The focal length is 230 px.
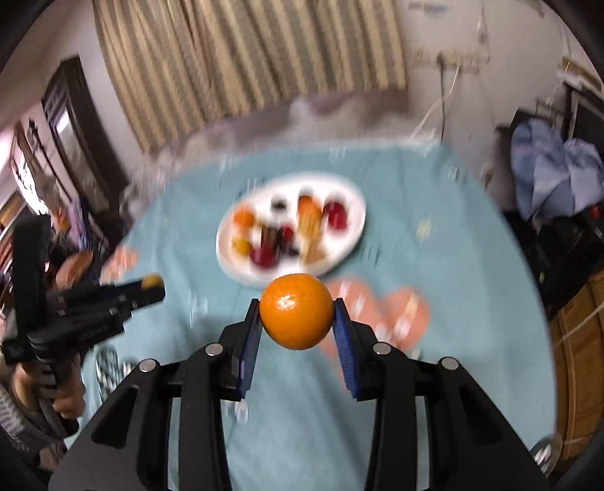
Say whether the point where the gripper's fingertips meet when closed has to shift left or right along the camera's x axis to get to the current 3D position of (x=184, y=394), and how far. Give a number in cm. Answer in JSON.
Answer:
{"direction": "left", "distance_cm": 3.4}

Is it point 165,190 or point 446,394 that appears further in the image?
point 165,190

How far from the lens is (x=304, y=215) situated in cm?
37.6

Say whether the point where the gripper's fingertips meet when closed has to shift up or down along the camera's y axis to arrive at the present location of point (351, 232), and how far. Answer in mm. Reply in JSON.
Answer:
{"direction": "up", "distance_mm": 58}

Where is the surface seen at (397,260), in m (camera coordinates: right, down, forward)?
(0.133, 0.019, 0.294)

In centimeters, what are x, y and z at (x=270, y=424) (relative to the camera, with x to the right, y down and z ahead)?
(-3.1, 19.2, 19.6)

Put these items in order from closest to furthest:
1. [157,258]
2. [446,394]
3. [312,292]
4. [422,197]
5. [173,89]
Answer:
[446,394]
[312,292]
[422,197]
[157,258]
[173,89]

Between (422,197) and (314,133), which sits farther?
(314,133)

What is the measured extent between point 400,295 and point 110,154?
1864mm

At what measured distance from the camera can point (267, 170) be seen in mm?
576

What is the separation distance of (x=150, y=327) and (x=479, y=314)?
489 mm

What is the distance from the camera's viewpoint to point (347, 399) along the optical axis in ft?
0.655

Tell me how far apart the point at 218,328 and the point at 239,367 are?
260 mm

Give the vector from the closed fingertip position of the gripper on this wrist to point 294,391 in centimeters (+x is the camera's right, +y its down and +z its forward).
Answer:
(-0.7, 12.2, 9.1)

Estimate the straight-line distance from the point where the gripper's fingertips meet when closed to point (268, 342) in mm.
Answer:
166

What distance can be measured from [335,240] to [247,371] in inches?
11.65

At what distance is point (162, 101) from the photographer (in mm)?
880

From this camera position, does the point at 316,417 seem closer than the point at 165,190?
Yes

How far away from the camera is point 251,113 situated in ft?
3.204

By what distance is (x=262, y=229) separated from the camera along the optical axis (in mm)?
362

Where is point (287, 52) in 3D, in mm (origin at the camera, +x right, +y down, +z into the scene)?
(-48, -814, 721)

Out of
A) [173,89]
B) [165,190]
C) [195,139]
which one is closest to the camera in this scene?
[165,190]

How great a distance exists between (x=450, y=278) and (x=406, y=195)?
0.185 meters

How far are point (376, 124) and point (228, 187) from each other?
30.42 inches

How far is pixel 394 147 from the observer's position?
1.661 ft

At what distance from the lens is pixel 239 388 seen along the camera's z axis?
0.062 metres

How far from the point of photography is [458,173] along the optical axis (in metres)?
0.378
